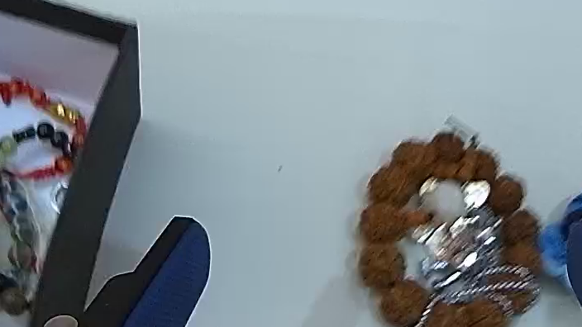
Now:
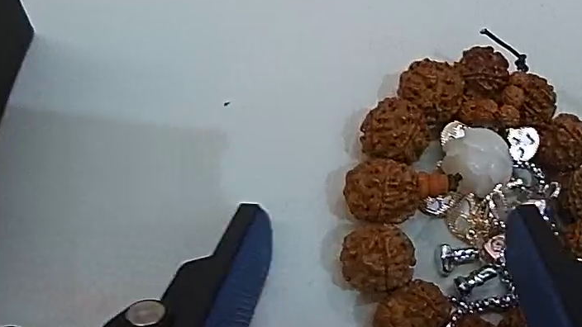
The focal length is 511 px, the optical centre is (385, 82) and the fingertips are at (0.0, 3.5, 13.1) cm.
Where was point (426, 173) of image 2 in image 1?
[411, 212]
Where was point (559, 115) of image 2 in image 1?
[501, 174]
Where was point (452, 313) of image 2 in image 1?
[430, 300]
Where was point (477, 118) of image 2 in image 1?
[444, 177]
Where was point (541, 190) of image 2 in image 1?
[489, 222]
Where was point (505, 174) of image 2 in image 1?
[463, 212]
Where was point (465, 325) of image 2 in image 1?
[439, 306]
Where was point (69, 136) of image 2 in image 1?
[140, 187]
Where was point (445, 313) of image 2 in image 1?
[425, 299]
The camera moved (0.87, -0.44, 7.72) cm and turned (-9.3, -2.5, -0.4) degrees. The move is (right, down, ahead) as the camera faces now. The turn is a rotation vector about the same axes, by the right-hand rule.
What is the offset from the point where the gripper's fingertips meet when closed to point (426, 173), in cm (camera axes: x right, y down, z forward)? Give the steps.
Same point in image 1: (411, 212)
Lens distortion: too large to triangulate
Depth by eye ≈ 13.2 cm
Right of the camera = (x - centre x) * depth / focal length = (426 - 385) * 13.2 / 511 = 1.1 cm
Down from the camera = (y - centre y) * depth / focal length = (173 - 82) * 13.2 / 511 = 2.4 cm
Offset = (right, down, depth) - fingertips = (1.1, 2.4, 13.2) - (0.0, 3.5, 13.1) = (1.1, -1.1, 0.1) cm
Would the fingertips close on that exact spot? maybe
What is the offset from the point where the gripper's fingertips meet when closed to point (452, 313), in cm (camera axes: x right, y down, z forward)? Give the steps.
Same point in image 1: (430, 300)
Lens distortion: large, but it has little effect on this depth
Without the rotation = (430, 300) rotated by (9.3, 2.5, 0.4) degrees = (448, 209)
Disparity in y = 209 - 313 = -104 px
Pixels from centre = 209 - 82 = 127 px
Depth = (focal length * move down - pixels from centre * move ahead) / disparity = (511 * (-0.44) - 127 * 7.72) / (-104) = (-224.84 - 980.44) / (-104) = -1205.28 / (-104) = 11.6 cm
Right of the camera ≈ 1.6 cm
Down from the camera ≈ 5.7 cm
Offset = (right, down, depth) - fingertips = (1.6, 5.7, 11.6) - (0.0, 3.5, 13.1) = (1.6, 2.2, -1.5) cm
Would the fingertips close on that exact spot? maybe
